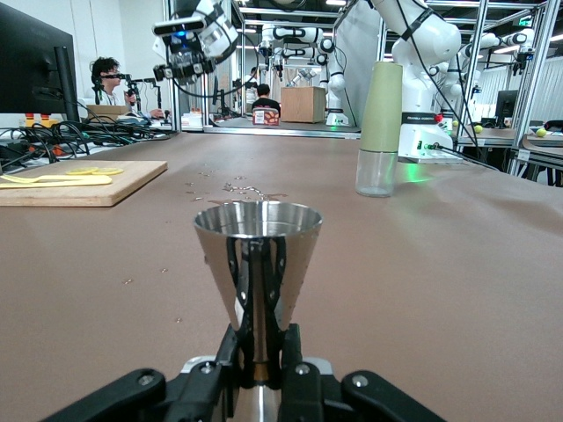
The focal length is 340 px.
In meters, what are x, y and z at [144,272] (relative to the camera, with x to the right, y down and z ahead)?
(-0.133, 0.055, 0.323)

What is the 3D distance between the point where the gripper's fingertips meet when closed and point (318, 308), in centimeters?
12.0

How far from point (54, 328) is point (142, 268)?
10.0 centimetres

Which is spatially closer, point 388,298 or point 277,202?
point 277,202

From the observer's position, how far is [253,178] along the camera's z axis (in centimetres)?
75.8

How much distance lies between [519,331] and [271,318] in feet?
0.769

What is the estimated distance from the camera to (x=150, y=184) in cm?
66.5

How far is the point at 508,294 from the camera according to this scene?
305 mm

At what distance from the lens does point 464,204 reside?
60.7 centimetres

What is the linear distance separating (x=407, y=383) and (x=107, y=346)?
0.193 m

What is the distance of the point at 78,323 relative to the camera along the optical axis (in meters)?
0.246

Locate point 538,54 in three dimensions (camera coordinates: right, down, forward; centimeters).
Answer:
(123.2, -77.9, 164.0)

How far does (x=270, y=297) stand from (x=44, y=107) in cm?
145.7

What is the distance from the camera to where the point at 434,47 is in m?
0.903

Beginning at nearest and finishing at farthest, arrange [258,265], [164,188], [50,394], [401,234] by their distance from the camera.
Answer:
[258,265]
[50,394]
[401,234]
[164,188]

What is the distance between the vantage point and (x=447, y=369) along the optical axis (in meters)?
0.214

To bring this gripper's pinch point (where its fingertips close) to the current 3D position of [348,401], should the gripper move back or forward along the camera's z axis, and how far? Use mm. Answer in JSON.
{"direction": "back", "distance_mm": 59}

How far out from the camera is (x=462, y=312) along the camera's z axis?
10.90 inches

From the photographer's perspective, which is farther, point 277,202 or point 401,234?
point 401,234

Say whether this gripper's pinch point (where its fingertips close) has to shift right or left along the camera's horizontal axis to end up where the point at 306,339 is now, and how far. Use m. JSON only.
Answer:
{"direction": "right", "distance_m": 0.026}

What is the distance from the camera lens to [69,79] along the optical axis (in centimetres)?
126.7

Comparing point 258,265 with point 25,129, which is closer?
point 258,265

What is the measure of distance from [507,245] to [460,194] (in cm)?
27.4

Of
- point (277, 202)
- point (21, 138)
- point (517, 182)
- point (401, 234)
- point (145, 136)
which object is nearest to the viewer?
point (277, 202)

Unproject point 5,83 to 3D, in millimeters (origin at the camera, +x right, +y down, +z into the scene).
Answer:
(-853, -403, 1035)

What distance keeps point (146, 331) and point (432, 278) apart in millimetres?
261

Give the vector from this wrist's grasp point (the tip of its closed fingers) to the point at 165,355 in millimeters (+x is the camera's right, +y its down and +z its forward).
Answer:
(-66, 29, 54)
